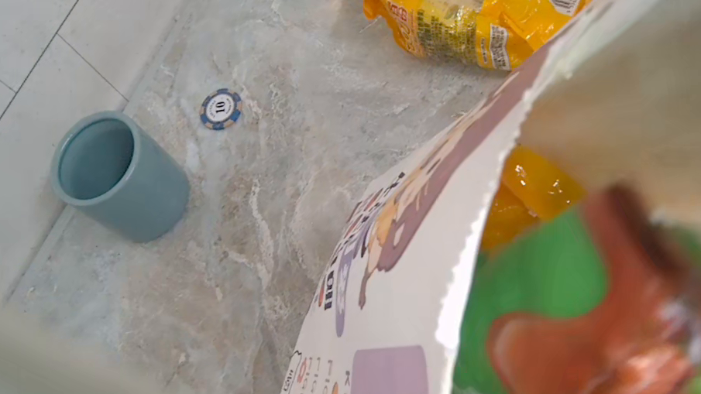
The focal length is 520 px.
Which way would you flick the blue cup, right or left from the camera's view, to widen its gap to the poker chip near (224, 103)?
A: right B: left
B
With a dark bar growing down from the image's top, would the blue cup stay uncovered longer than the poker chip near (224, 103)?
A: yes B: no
A
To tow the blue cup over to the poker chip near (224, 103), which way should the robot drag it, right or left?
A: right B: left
A
